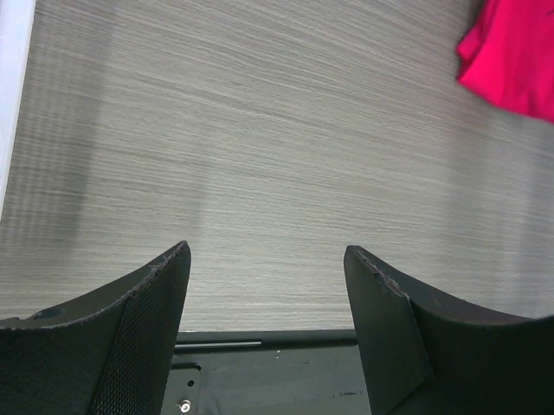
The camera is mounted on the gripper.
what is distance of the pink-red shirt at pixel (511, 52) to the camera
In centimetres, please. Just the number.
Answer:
46.1
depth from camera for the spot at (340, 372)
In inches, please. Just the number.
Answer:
16.0
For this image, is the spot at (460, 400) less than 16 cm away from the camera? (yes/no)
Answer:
Yes.
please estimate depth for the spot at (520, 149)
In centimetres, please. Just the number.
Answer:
52.3
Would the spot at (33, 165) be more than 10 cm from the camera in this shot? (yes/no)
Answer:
Yes.
